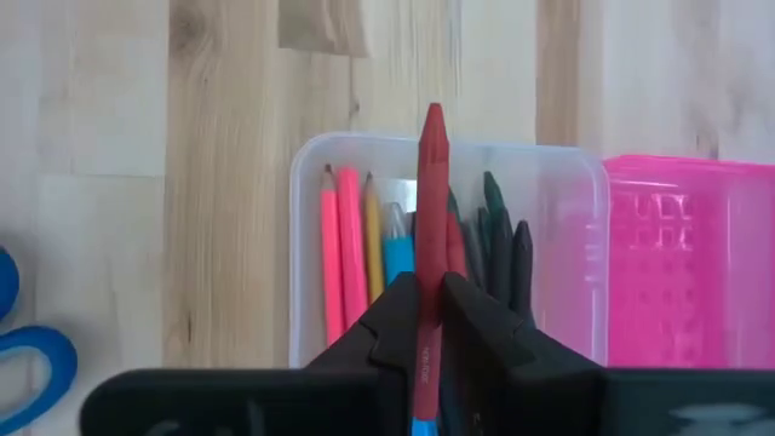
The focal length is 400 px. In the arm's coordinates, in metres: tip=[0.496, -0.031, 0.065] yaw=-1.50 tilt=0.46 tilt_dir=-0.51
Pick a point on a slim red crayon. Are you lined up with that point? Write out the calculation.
Slim red crayon: pixel (432, 183)
Where the gripper would land: (374, 265)
Error right in the picture ≈ -0.003 m
Error up in the picture ≈ 0.026 m
Picture right, in the arm's axes = (cos(yaw), sin(yaw)) = (cos(-1.50), sin(-1.50)) = (0.071, -0.997)
Picture up, in the arm's axes = (-sin(yaw), cos(yaw)) = (0.997, 0.071)
Move = error right * picture right + error up * picture up = -0.003 * (0.071, -0.997) + 0.026 * (0.997, 0.071) = (0.026, 0.005) m
New position = tip + move = (0.496, -0.031) + (0.026, 0.005) = (0.522, -0.026) m
Distance to move = sqrt(0.026^2 + 0.005^2) = 0.026 m
Lined up (within 0.02 m)? 0.026 >= 0.02, so no
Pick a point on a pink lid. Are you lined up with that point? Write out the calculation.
Pink lid: pixel (689, 262)
Where the gripper would land: (374, 265)
Error right in the picture ≈ 0.190 m
Error up in the picture ≈ -0.004 m
Picture right, in the arm's axes = (cos(yaw), sin(yaw)) = (cos(-1.50), sin(-1.50)) = (0.071, -0.997)
Picture up, in the arm's axes = (-sin(yaw), cos(yaw)) = (0.997, 0.071)
Move = error right * picture right + error up * picture up = 0.190 * (0.071, -0.997) + (-0.004) * (0.997, 0.071) = (0.010, -0.190) m
New position = tip + move = (0.496, -0.031) + (0.010, -0.190) = (0.506, -0.221) m
Distance to move = sqrt(0.010^2 + (-0.190)^2) = 0.190 m
Lined up (within 0.02 m)? 0.190 >= 0.02, so no
